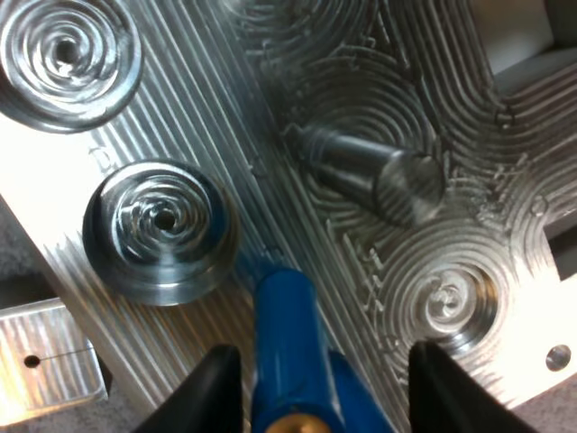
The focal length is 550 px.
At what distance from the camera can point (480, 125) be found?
0.534 feet

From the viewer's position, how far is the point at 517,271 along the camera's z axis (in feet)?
0.583

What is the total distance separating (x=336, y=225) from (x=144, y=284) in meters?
0.057

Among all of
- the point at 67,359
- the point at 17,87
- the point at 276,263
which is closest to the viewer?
the point at 17,87

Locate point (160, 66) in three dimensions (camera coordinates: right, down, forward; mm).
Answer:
(-34, -40, 140)

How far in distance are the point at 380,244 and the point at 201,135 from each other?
61 mm

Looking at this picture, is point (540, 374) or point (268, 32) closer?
point (268, 32)

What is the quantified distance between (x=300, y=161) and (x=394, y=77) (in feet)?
0.115

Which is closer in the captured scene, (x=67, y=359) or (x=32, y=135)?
(x=32, y=135)

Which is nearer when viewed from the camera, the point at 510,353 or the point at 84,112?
the point at 84,112

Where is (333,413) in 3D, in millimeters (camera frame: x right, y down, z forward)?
(7, 34, 99)

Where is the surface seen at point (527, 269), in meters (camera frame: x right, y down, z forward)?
(0.075, 0.014, 0.179)

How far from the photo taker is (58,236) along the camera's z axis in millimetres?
144

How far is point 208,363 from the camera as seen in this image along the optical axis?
100 millimetres

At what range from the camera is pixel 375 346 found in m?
0.173

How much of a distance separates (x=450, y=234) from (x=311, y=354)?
2.95 inches

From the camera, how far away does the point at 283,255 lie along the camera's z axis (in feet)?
0.522

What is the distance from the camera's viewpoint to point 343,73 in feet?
0.493

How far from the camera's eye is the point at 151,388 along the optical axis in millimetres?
160

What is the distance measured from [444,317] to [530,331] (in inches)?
1.27

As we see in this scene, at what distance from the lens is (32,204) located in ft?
0.463

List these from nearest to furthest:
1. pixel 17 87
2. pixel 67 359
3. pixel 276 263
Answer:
pixel 17 87, pixel 276 263, pixel 67 359
